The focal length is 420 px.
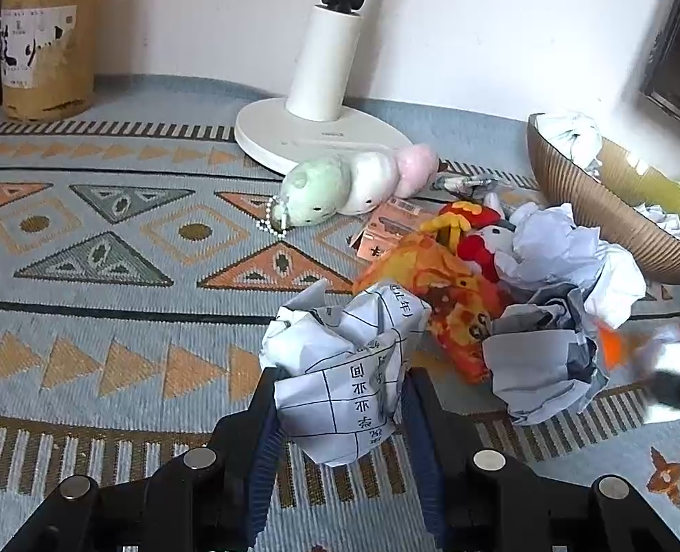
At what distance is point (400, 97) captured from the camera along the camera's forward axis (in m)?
0.42

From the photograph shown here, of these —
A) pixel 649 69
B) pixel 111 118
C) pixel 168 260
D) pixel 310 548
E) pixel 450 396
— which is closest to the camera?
pixel 310 548

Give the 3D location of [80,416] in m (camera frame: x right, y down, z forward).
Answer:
(-0.095, 0.051, 0.127)

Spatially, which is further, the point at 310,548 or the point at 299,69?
the point at 299,69

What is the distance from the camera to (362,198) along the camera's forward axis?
0.787ft

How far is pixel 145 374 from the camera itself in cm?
15.0

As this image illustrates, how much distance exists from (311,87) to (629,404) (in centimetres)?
33.0

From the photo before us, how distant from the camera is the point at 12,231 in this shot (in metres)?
0.18

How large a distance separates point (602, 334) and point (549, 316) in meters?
0.06

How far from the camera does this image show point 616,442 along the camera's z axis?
0.581 feet

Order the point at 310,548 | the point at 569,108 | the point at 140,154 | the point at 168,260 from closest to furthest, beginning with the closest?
1. the point at 310,548
2. the point at 168,260
3. the point at 140,154
4. the point at 569,108

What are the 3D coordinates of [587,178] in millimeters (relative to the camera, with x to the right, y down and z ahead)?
(188, -74, 276)

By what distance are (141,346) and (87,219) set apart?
98mm

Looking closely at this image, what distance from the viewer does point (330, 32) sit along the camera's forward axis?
0.969 ft

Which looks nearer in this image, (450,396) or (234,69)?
(450,396)

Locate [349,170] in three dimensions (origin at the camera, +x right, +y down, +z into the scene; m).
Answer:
(0.006, -0.059, 0.231)

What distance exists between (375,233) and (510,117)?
1.116 ft

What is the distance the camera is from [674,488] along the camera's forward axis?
0.16m

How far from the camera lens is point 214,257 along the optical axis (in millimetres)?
211

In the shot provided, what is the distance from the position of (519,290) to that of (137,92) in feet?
1.23

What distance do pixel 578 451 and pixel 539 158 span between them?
258 mm

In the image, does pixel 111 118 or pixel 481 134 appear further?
pixel 481 134

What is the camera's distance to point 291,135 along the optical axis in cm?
30.9
